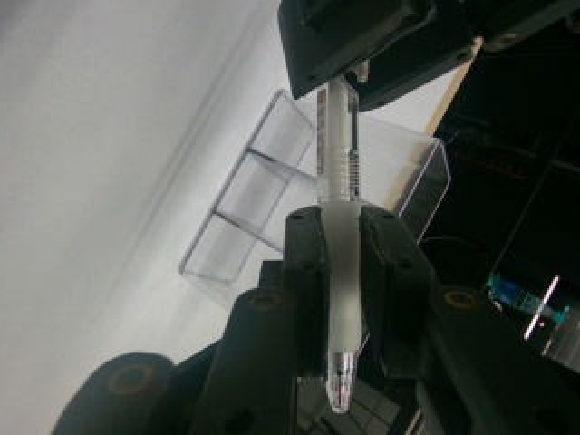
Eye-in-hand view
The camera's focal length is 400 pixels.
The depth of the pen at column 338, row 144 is 9.1 centimetres.
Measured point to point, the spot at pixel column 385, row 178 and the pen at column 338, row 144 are 10.1 centimetres apart.
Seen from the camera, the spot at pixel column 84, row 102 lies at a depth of 15.1 centimetres.
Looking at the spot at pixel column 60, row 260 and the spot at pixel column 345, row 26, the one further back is the spot at pixel column 60, row 260.
